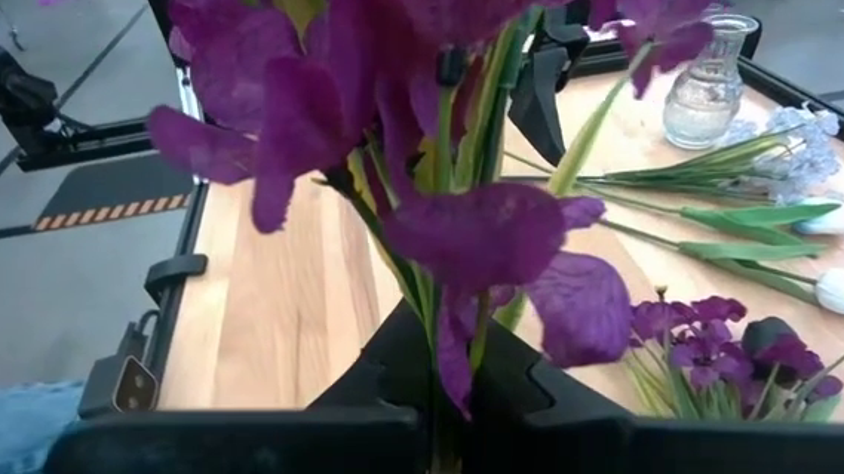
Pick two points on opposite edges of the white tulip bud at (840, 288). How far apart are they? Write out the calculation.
Physical size: about 3.4 cm
Edge pixels: (840, 268), (840, 313)
Size in pixels = 313 - 268 = 45 px
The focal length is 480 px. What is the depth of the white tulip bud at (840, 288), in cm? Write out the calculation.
Distance from the camera = focal length * physical size / size in pixels = 480 * 3.4 / 45 = 36.3 cm
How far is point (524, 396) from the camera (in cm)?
6.1
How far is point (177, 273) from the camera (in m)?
0.476
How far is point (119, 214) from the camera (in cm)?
201.4
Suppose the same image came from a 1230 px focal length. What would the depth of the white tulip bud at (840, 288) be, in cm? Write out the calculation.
Distance from the camera = focal length * physical size / size in pixels = 1230 * 3.4 / 45 = 92.9 cm
